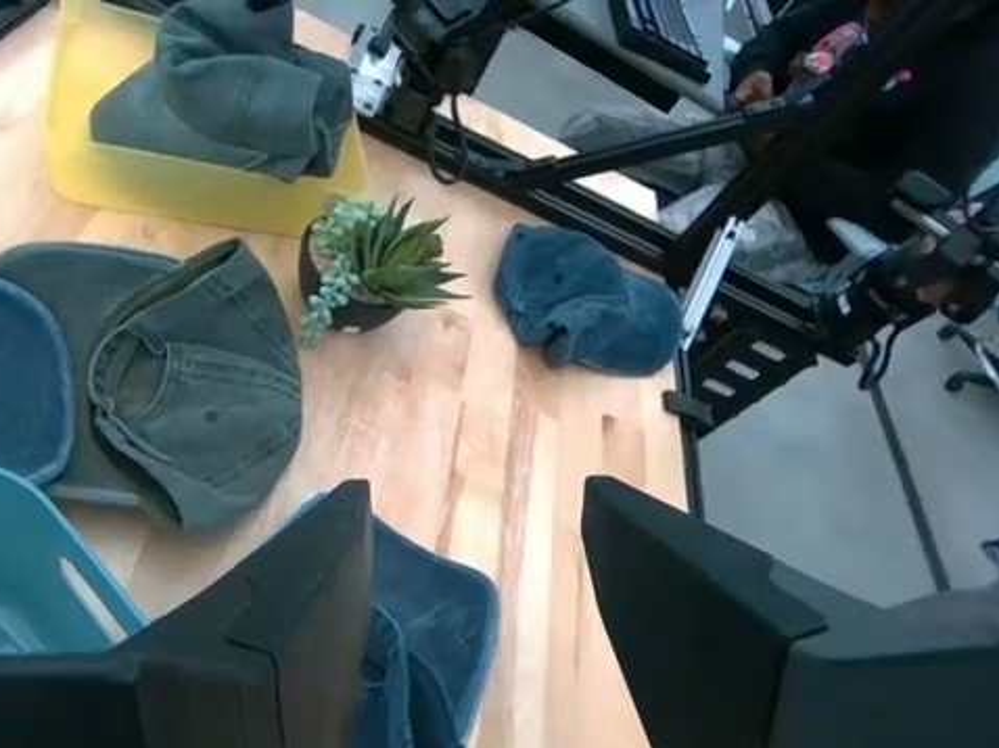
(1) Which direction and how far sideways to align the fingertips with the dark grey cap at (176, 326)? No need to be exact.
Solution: 7 in to the left
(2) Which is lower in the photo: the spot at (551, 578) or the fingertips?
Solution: The spot at (551, 578)
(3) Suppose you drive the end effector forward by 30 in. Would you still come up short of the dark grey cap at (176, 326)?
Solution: No
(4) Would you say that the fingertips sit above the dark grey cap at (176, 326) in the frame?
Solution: No
